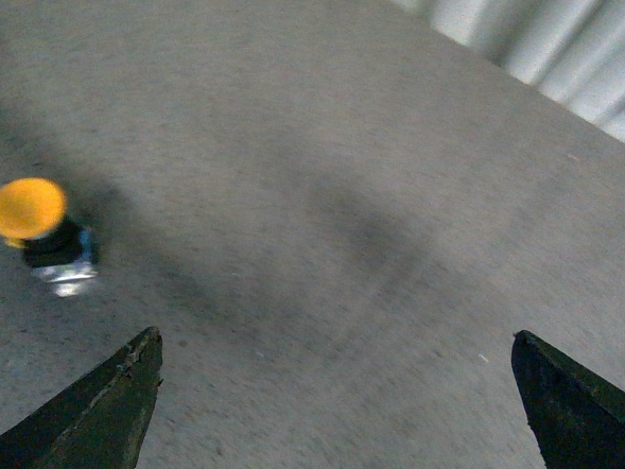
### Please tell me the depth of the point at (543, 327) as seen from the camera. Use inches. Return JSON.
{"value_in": 12.0}

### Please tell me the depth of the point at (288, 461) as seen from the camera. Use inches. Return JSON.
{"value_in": 9.4}

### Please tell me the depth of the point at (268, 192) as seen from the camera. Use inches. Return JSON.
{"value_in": 12.7}

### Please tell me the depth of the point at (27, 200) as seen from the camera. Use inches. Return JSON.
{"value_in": 8.7}

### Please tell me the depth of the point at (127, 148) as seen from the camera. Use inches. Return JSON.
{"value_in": 12.7}

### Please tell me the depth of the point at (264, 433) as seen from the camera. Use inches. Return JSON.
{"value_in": 9.6}

